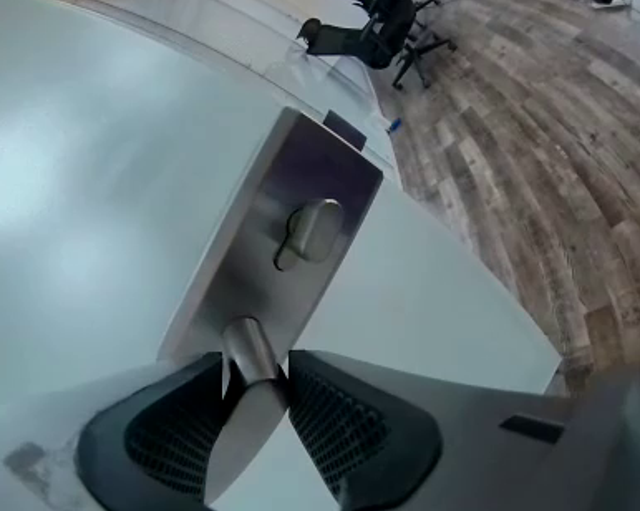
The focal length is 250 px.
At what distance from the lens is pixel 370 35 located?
1552 millimetres

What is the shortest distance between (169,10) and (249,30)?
25.53 inches

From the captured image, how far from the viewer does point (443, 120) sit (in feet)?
4.98

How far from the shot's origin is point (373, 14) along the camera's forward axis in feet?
5.22

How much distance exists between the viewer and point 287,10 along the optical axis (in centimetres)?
244.2

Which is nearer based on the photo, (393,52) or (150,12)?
(150,12)

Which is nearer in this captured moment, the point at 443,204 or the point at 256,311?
the point at 256,311

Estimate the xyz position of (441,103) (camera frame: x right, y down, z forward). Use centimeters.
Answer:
(89.6, -101.0, 156.7)

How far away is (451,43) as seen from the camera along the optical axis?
1.59 m

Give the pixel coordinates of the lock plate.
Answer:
(271, 272)

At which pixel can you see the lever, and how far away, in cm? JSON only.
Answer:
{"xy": [251, 389], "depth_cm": 9.8}

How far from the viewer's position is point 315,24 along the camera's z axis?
70.45 inches

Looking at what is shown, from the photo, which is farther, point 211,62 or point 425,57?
point 425,57

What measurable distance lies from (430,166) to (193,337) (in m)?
1.68

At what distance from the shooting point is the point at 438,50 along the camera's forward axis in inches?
67.82

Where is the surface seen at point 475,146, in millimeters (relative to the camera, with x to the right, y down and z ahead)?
(874, -560, 1270)

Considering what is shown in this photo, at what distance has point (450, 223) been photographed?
125.6cm

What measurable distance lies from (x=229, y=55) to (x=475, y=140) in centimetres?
145.8

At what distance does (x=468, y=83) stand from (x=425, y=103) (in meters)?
0.37
